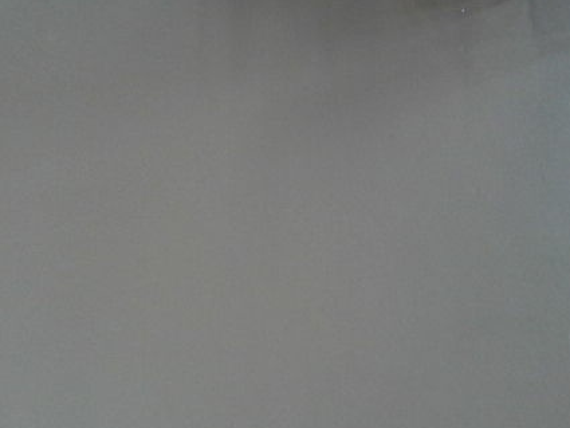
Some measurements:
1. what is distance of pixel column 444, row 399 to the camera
42.9 cm from the camera.
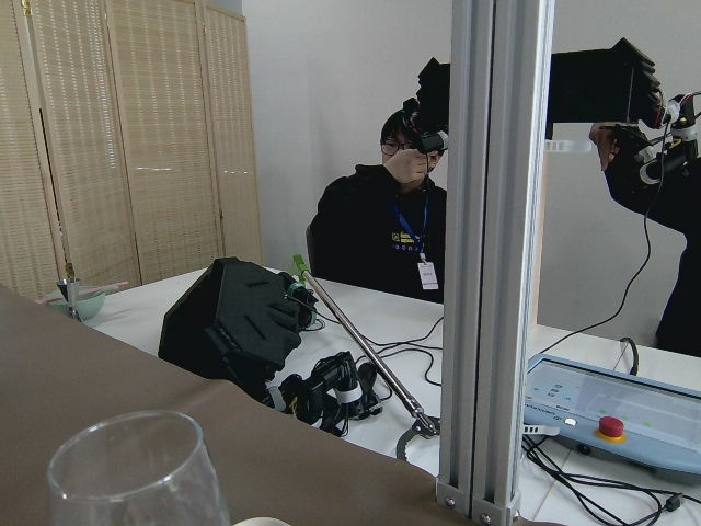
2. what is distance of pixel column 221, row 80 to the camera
226.7 cm from the camera.
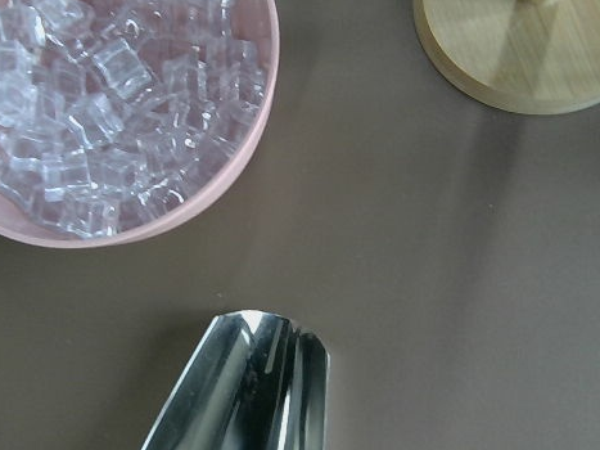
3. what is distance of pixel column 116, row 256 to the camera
37.6 cm from the camera.
